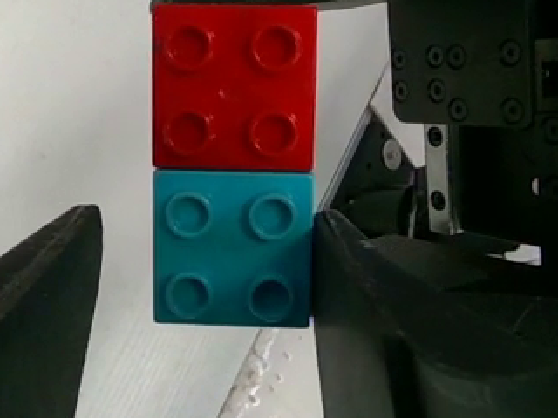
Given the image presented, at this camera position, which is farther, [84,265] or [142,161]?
[142,161]

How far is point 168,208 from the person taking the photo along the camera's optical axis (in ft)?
0.421

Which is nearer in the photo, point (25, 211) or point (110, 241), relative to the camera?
point (25, 211)

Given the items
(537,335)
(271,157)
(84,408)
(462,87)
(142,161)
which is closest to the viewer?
(271,157)

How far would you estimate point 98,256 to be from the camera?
143mm

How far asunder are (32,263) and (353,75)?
56.2 cm

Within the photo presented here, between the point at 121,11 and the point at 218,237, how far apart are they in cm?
36.0

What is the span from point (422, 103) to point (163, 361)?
12.47 inches

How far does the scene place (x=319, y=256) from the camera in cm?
12.7

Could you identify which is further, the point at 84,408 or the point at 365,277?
the point at 84,408

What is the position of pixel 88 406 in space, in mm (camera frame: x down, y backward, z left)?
(121, -421, 117)

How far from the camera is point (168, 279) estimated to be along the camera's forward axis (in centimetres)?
13.2

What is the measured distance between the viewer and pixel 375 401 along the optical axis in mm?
79

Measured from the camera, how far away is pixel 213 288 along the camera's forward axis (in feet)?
0.436

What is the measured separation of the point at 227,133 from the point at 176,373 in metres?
0.372

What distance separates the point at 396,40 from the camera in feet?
0.678

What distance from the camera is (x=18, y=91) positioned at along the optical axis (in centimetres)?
39.1

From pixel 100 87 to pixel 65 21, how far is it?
4.8 centimetres

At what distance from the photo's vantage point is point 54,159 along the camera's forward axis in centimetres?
40.8

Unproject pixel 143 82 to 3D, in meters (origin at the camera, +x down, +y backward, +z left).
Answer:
(-0.087, -0.461, 0.094)

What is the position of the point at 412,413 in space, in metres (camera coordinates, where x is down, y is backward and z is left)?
(0.018, -0.064, -0.012)

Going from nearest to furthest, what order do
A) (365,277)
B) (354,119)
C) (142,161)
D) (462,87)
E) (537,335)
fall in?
(365,277), (537,335), (462,87), (142,161), (354,119)

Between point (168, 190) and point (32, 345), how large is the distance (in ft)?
0.141
